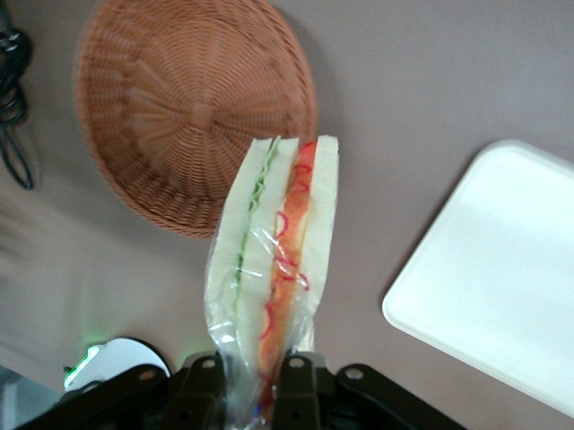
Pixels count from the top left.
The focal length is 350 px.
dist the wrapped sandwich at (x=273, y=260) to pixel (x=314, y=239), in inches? 0.7
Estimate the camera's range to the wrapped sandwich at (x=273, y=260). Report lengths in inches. 5.3
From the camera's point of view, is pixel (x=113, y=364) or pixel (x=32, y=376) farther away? pixel (x=32, y=376)
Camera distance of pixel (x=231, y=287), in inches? 5.2
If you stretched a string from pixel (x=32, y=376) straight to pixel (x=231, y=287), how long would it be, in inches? 33.7
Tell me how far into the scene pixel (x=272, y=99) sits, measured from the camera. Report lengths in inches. 15.8
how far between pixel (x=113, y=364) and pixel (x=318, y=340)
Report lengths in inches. 13.5
